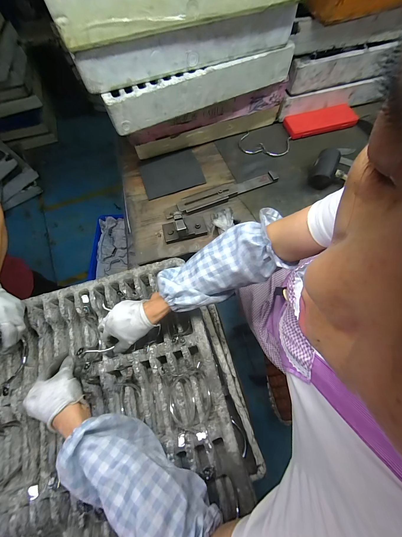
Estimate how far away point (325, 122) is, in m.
0.796
